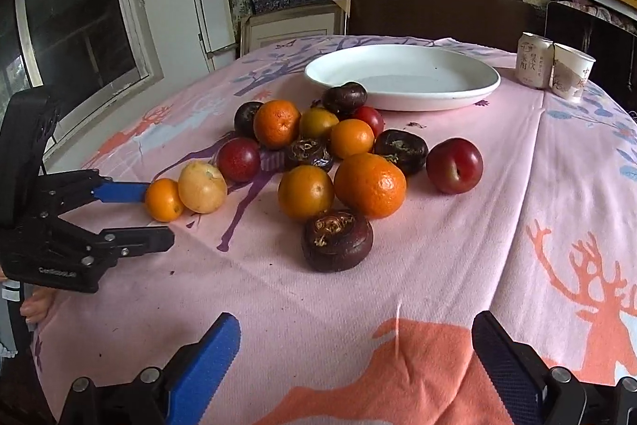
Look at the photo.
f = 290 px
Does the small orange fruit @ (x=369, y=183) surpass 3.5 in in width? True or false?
false
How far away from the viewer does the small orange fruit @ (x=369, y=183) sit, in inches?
6.4 in
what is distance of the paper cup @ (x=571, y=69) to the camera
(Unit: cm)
29.0 cm
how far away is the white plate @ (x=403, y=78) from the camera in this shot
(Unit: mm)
359 mm
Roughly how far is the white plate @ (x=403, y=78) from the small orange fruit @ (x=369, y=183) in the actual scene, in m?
0.278 m
